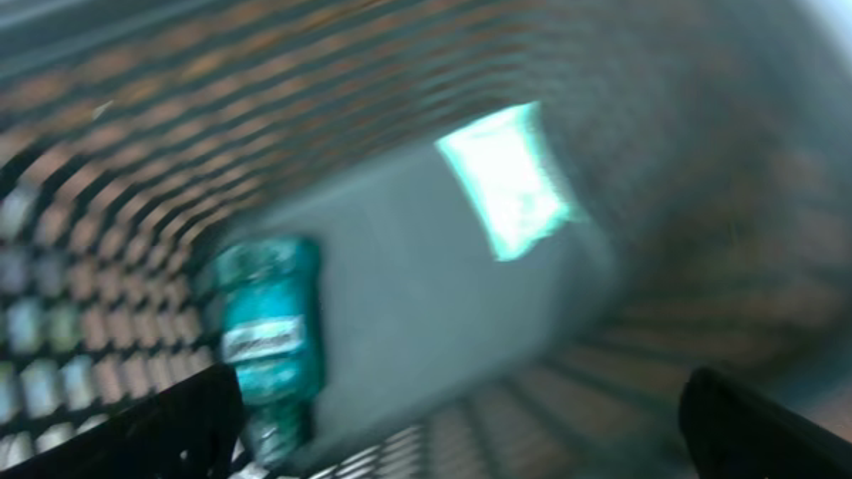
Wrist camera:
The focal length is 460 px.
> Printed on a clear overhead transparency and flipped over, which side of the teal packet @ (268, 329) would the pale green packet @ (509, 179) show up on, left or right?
Left.
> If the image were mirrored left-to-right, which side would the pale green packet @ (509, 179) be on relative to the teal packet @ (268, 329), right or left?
Left.
